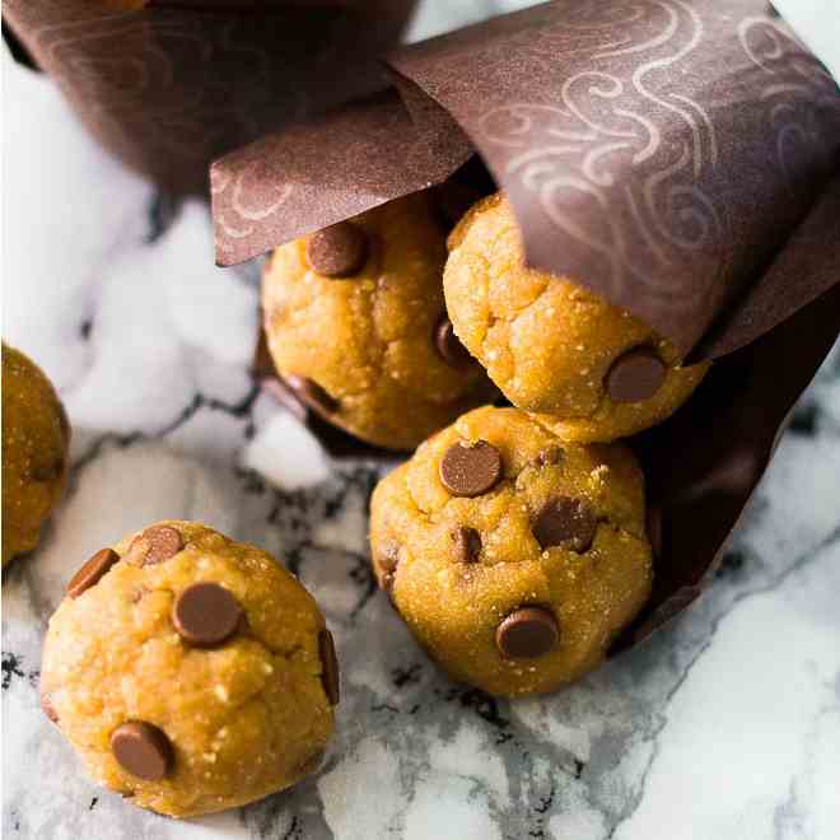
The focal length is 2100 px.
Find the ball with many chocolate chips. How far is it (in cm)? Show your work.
Location: (191, 671)
Opposite edges: (69, 589), (318, 760)
Size in pixels = √((318 - 69)² + (760 - 589)²) = 302 px
Actual size ≈ 3.7 cm
Depth = focal length × actual size / size in pixels = 2100 × 3.7 / 302 = 25.7 cm
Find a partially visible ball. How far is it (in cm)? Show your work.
Location: (513, 550)
Opposite edges: (401, 466), (617, 631)
Size in pixels = √((617 - 401)² + (631 - 466)²) = 272 px
Actual size ≈ 3.5 cm
Depth = focal length × actual size / size in pixels = 2100 × 3.5 / 272 = 27.0 cm
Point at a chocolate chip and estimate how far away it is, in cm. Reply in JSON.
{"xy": [329, 667], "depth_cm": 26.7}
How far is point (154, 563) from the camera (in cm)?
26.2
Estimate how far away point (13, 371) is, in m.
0.29
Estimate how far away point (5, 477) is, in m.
0.28
